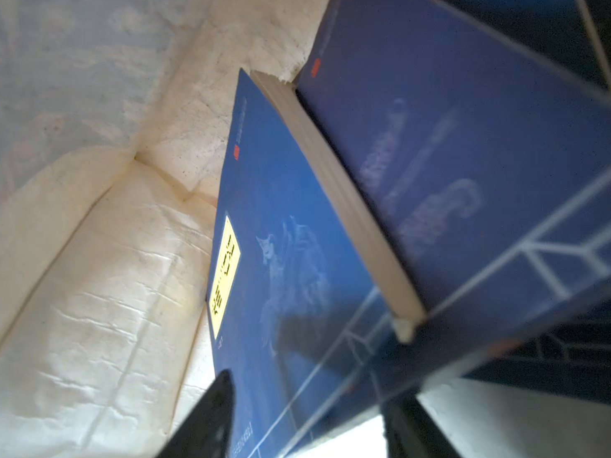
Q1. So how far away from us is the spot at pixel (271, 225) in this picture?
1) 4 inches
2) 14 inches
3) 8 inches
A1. 1

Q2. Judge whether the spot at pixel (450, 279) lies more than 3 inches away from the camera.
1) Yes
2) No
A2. 2

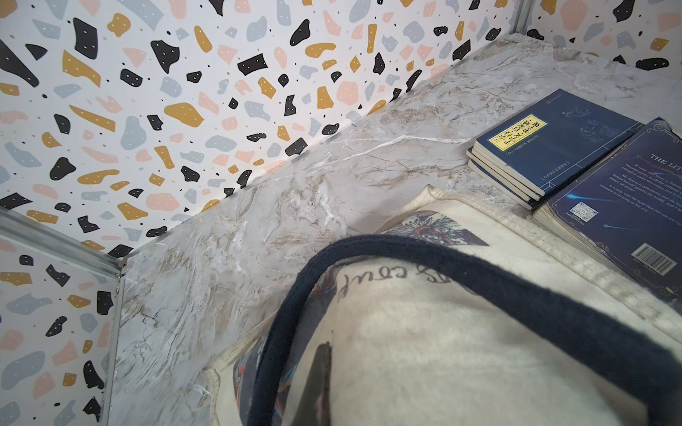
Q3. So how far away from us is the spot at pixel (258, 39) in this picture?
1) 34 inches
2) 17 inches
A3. 2

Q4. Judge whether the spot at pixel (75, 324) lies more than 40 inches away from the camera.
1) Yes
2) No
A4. 2

